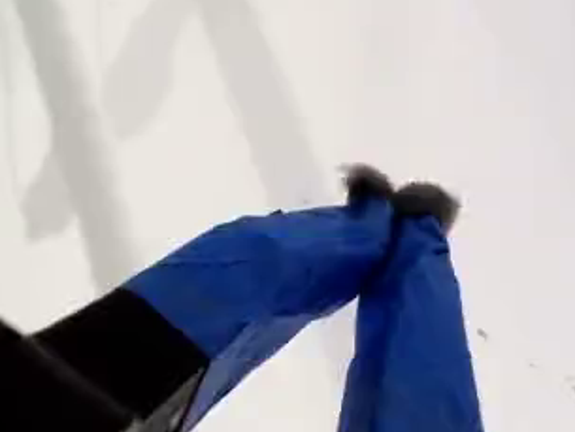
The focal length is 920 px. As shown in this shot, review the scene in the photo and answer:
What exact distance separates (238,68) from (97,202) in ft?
0.550

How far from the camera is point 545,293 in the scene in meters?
0.270

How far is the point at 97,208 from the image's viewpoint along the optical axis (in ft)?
1.765

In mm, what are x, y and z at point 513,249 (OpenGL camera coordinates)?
(70, -10, -280)

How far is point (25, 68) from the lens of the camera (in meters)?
0.607

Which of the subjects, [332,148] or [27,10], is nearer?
[332,148]

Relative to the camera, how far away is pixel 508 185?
28.1 cm

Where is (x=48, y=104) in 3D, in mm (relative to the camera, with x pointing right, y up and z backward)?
(-143, 66, -583)

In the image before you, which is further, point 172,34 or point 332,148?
point 172,34

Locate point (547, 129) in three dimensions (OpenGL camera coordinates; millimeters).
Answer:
(76, 25, -268)

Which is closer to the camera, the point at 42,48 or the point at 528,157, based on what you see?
the point at 528,157

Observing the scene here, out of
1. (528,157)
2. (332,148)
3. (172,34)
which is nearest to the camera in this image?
(528,157)

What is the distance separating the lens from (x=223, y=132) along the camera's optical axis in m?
0.418

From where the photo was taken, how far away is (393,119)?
1.062ft

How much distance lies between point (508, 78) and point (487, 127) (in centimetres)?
1.6

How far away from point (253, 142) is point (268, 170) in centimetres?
1.6

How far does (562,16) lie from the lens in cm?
26.4

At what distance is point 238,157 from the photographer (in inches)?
16.11

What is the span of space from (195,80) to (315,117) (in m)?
0.094

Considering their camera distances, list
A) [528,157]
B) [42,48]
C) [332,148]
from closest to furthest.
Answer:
[528,157] < [332,148] < [42,48]

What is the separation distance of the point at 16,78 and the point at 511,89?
0.423 m

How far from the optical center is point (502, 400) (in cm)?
28.8

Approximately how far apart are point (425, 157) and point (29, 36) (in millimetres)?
361
